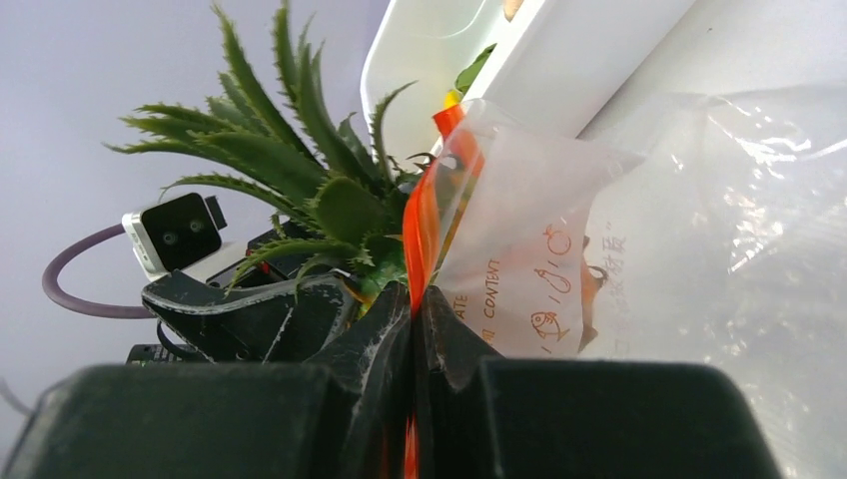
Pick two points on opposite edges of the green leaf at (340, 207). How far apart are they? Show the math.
Real span ≈ 2.6 cm
Opposite edges: (318, 191), (371, 231)
Span in pixels = √((371 - 318)² + (231 - 191)²) = 66 px
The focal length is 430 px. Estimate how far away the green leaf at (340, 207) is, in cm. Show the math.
Distance from the camera = focal length × real span / span in pixels = 430 × 2.6 / 66 = 16.9 cm
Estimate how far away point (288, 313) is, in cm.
19.1
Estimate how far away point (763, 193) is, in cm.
27.4
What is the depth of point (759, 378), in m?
0.260
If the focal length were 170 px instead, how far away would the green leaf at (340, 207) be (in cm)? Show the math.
Distance from the camera = focal length × real span / span in pixels = 170 × 2.6 / 66 = 6.7 cm
